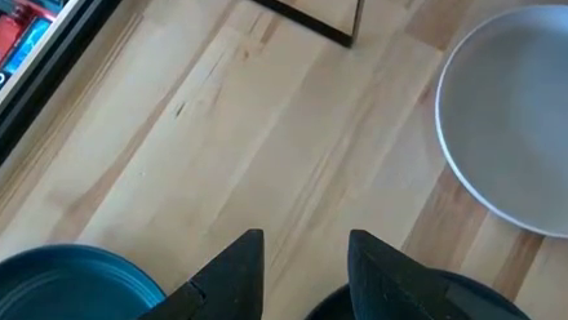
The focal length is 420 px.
Can you tell how far pixel column 404, row 185 is from the camera? Measure in m. Digits only.
0.333
Can you tell how far pixel column 230, row 253 is from the camera? Measure in m. Digits only.
0.087
Can you tell how far pixel column 81, row 270 is from the camera? Measure in m. Digits only.
0.306
Can you tell how far pixel column 278, row 74 is from the camera? Measure in m. Digits only.
0.362
Can you tell how far pixel column 61, row 281 is from the camera? Measure in m. Digits only.
0.307
